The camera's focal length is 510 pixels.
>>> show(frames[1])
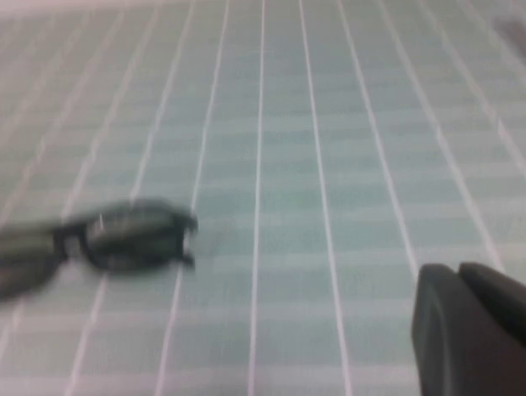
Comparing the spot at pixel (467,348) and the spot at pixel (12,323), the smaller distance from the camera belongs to the spot at pixel (467,348).
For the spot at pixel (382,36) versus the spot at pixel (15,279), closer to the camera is the spot at pixel (15,279).
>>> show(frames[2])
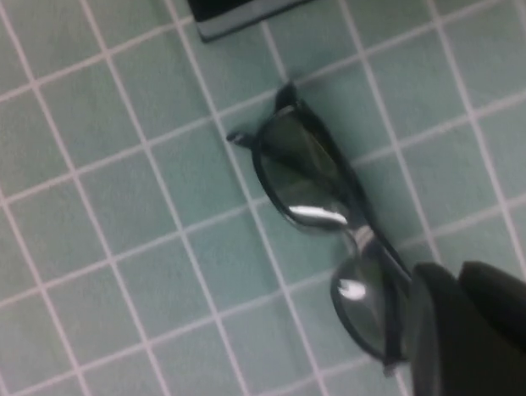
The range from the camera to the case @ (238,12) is 0.249 m.
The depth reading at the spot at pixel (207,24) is 0.251 m.
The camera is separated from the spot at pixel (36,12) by 0.260 m.
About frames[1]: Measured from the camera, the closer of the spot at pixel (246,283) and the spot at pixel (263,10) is the spot at pixel (246,283).
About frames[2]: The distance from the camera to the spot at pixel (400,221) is 0.265 m.
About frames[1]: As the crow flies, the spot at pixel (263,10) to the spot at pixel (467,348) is 0.654 m.
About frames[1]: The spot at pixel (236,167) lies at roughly 0.421 m from the camera.
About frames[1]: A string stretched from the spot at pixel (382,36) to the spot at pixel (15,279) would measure 0.447 m.
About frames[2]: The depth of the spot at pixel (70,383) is 0.274 m.
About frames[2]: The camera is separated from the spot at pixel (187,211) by 0.266 m.
